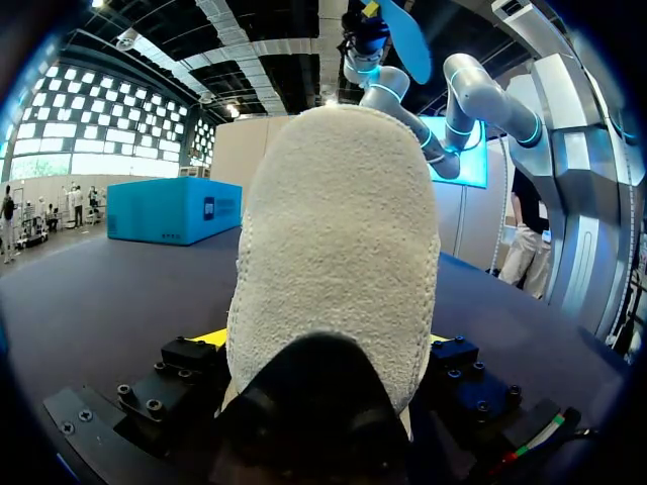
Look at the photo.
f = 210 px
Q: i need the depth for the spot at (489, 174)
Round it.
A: 196 centimetres
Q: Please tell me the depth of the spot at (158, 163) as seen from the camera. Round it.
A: 487 centimetres
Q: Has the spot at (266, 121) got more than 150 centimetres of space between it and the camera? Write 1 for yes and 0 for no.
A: 1
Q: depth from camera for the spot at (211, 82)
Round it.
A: 404 centimetres
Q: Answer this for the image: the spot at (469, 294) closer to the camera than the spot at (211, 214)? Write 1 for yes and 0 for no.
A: 1
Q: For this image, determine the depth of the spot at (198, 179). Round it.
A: 39 centimetres
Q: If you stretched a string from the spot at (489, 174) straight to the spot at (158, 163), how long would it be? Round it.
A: 800 centimetres
